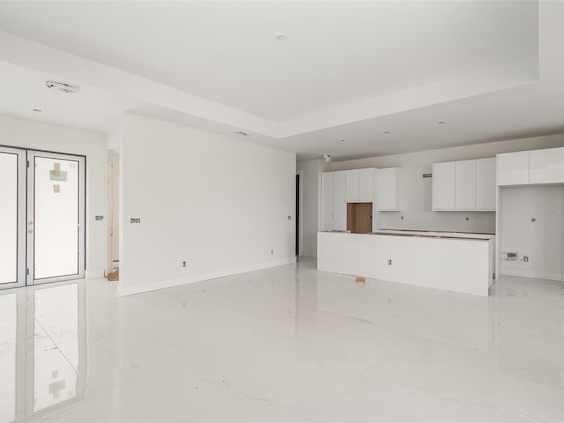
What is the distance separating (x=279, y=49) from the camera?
11.2 ft

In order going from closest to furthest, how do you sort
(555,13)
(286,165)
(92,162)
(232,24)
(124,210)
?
(555,13) < (232,24) < (124,210) < (92,162) < (286,165)

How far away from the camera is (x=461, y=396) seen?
2.16 m

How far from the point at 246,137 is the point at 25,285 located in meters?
4.70

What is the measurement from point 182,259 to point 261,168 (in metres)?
2.72

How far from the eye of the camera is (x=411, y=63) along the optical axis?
3.80 metres

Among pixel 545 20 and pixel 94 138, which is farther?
pixel 94 138

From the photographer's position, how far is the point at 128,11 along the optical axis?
2745 millimetres

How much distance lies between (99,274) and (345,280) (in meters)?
4.77

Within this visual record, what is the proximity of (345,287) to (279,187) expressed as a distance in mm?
3085

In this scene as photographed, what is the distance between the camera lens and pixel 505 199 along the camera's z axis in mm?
6463

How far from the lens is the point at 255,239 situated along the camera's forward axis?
6828 millimetres

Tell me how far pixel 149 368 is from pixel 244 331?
104 centimetres

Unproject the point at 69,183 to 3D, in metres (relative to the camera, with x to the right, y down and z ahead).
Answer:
(-4.05, -0.53, 5.76)

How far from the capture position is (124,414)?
1885 millimetres

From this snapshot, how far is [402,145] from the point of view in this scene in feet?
22.7

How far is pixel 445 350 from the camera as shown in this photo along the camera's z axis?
287cm

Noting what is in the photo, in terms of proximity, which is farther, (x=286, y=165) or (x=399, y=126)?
(x=286, y=165)

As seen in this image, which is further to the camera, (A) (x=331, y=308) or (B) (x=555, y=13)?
(A) (x=331, y=308)

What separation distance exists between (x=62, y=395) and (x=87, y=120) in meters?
4.57

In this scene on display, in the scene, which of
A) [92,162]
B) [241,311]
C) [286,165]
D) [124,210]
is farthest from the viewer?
[286,165]

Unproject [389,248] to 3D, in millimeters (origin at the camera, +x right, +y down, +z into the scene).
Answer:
(1967, 679, 5840)

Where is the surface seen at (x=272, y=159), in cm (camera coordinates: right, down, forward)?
(-23, -121, 727)
